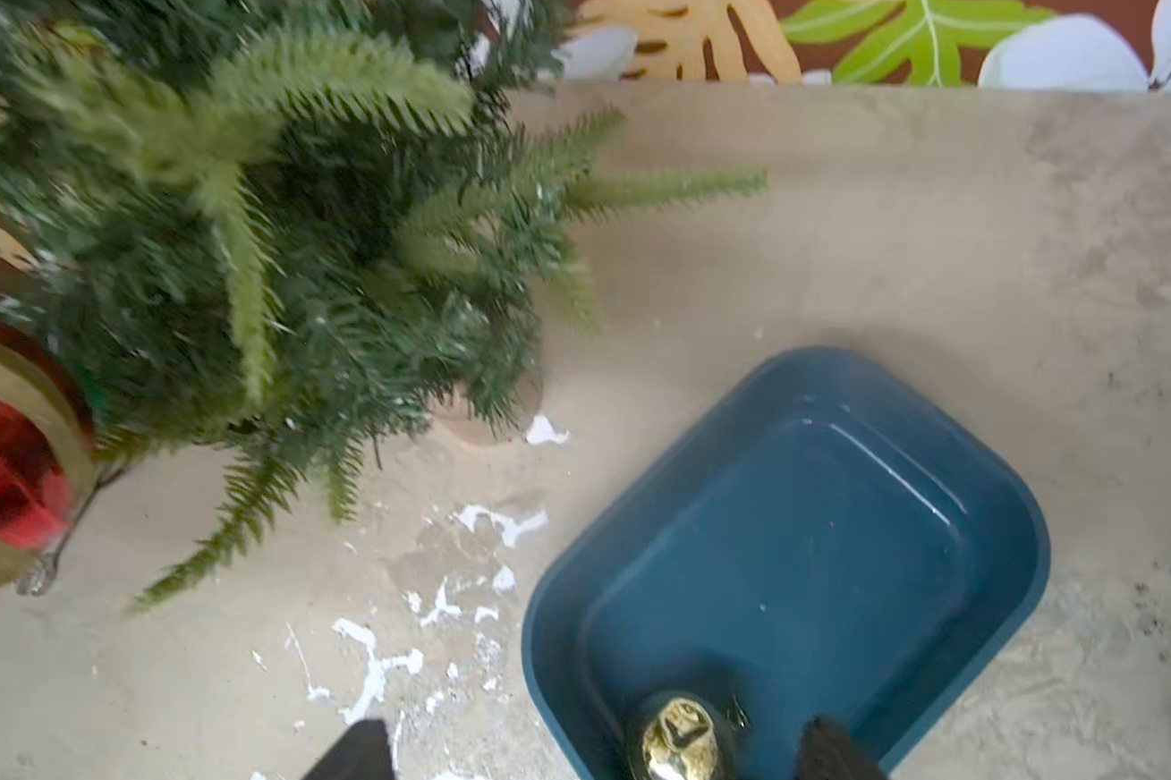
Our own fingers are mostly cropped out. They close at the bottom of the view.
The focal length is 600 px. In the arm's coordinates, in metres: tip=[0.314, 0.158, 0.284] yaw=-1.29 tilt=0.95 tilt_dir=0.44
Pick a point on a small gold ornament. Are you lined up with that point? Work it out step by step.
Small gold ornament: pixel (683, 760)
Going straight down, the gripper lands at: (692, 746)
Error right in the image ≈ -0.005 m
Error up in the image ≈ -0.006 m
Image right, in the arm's axes = (cos(yaw), sin(yaw)) = (cos(-1.29), sin(-1.29)) = (0.277, -0.961)
Image up, in the arm's axes = (-sin(yaw), cos(yaw)) = (0.961, 0.277)
Move = error right · image right + error up · image up = -0.005 · (0.277, -0.961) + (-0.006) · (0.961, 0.277) = (-0.007, 0.003) m
New position = tip + move = (0.314, 0.158) + (-0.007, 0.003) = (0.307, 0.161) m
Length of the move = √((-0.007)² + 0.003²) = 0.008 m
Lined up (within 0.02 m)? 0.008 < 0.02, so yes
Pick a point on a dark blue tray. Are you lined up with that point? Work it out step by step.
Dark blue tray: pixel (802, 527)
Going straight down, the gripper lands at: (692, 746)
Error right in the image ≈ 0.070 m
Error up in the image ≈ 0.109 m
Image right, in the arm's axes = (cos(yaw), sin(yaw)) = (cos(-1.29), sin(-1.29)) = (0.277, -0.961)
Image up, in the arm's axes = (-sin(yaw), cos(yaw)) = (0.961, 0.277)
Move = error right · image right + error up · image up = 0.070 · (0.277, -0.961) + 0.109 · (0.961, 0.277) = (0.124, -0.037) m
New position = tip + move = (0.314, 0.158) + (0.124, -0.037) = (0.438, 0.121) m
Length of the move = √(0.124² + (-0.037)²) = 0.129 m
Lined up (within 0.02 m)? 0.129 ≥ 0.02, so no
